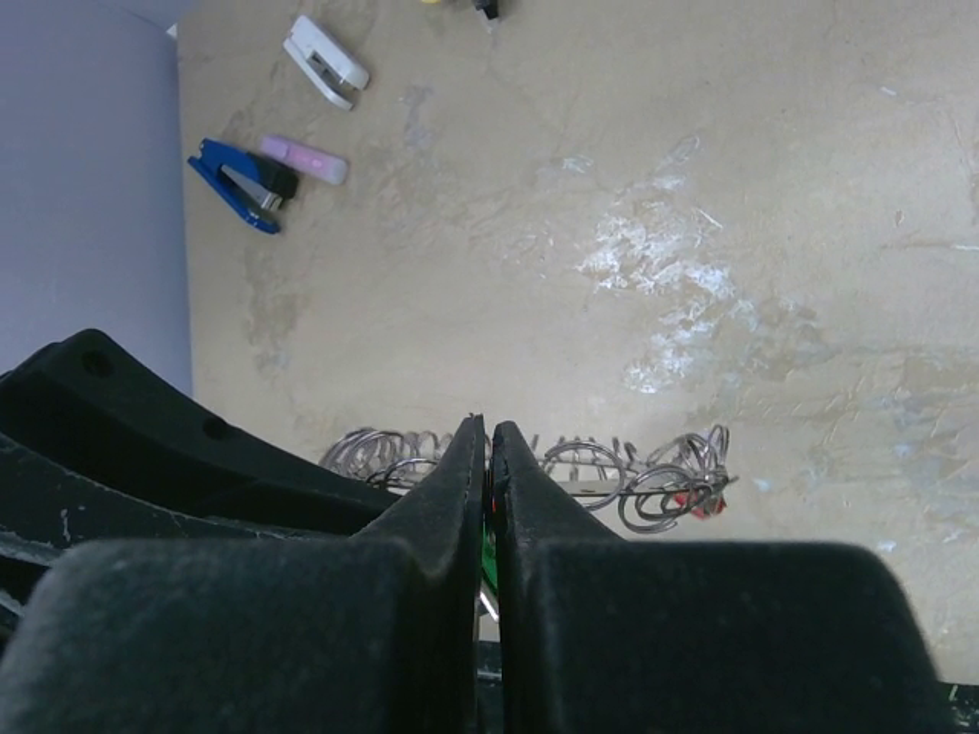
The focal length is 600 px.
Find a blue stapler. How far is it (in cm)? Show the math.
Position in the image: (253, 182)
Edges: (230, 204), (252, 153)
Size in the image = √((252 - 230)² + (204 - 153)²) = 56 px
Physical size ≈ 5.5 cm
Distance from the camera = focal length × physical size / size in the image = 600 × 5.5 / 56 = 58.9 cm
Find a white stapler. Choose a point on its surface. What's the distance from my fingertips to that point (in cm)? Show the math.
Where the fingertips would meet: at (494, 438), depth ≈ 15.0 cm
White stapler: at (325, 61), depth ≈ 54.9 cm
Forward = object depth - fingertip depth = 54.9 - 15.0 = 39.9 cm
Right of the fingertips ≈ -16.0 cm
Down from the fingertips ≈ -30.4 cm
Straight-line distance = √(forward² + right² + down²) = √(39.9² + (-16.0)² + (-30.4)²) = 52.7 cm
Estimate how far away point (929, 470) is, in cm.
32.1
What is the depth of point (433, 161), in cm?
50.8
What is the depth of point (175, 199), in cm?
72.0
